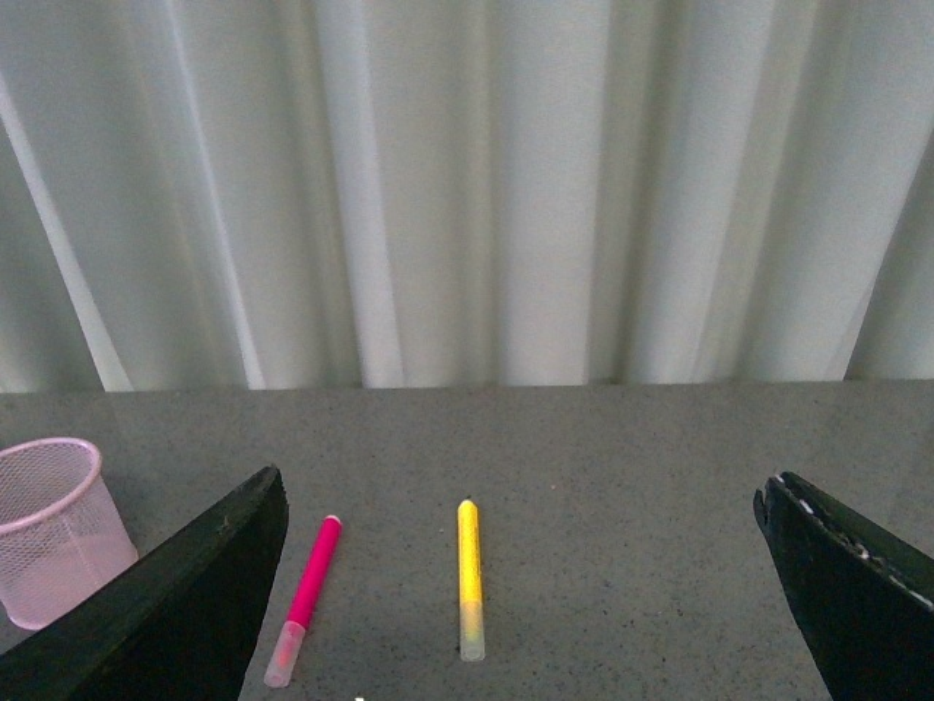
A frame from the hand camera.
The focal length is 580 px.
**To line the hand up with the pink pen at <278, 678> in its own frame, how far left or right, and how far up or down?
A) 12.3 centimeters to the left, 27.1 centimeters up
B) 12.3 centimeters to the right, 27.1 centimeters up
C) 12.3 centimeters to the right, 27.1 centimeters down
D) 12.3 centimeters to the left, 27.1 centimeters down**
D) 12.3 centimeters to the left, 27.1 centimeters down

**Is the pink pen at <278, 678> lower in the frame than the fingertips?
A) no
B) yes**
B) yes

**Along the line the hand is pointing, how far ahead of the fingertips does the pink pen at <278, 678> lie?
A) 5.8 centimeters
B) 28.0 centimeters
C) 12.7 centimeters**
C) 12.7 centimeters

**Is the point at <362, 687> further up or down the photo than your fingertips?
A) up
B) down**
B) down

